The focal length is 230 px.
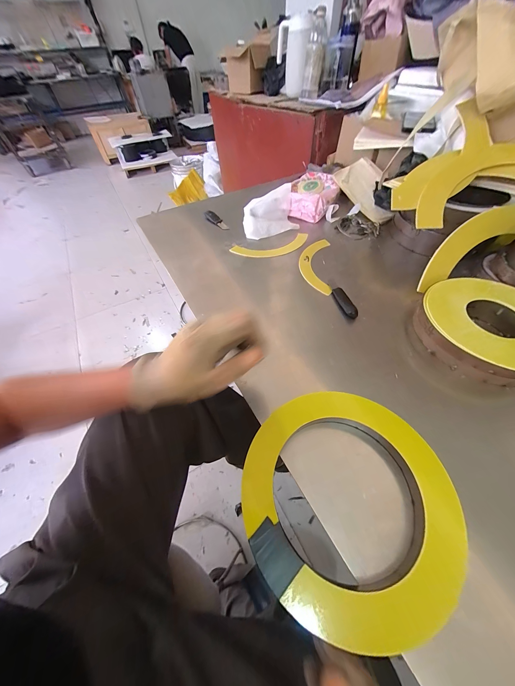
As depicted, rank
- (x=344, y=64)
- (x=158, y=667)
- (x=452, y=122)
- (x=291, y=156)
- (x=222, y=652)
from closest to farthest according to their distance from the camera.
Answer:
(x=158, y=667), (x=222, y=652), (x=452, y=122), (x=344, y=64), (x=291, y=156)

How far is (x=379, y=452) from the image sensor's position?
0.28m

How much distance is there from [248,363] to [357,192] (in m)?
0.68

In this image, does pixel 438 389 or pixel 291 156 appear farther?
pixel 291 156

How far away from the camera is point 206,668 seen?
0.965ft

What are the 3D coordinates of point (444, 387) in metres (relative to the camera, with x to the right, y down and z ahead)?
(0.285, 0.068, 0.352)

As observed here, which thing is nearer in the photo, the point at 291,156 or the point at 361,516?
the point at 361,516

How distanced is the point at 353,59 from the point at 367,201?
83.1 cm

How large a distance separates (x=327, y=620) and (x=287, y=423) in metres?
0.16

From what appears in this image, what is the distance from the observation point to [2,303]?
5.171 ft

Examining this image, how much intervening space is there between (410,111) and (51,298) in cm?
215.0

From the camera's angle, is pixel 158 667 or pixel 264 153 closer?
pixel 158 667

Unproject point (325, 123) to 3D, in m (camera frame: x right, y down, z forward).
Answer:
(0.240, -0.776, 0.818)

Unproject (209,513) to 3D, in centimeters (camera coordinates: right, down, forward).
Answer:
(-17.7, 62.8, 85.0)

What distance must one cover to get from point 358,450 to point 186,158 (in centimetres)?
287.4

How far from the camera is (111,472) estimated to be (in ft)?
1.16

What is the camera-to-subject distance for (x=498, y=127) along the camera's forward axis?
20.93 inches

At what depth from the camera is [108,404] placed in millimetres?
277

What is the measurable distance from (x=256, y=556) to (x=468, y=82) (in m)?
0.92

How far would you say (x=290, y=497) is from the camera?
88.4 centimetres

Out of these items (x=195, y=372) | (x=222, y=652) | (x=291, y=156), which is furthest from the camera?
(x=291, y=156)

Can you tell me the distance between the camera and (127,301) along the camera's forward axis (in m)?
1.57

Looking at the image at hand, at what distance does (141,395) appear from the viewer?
26.0 cm
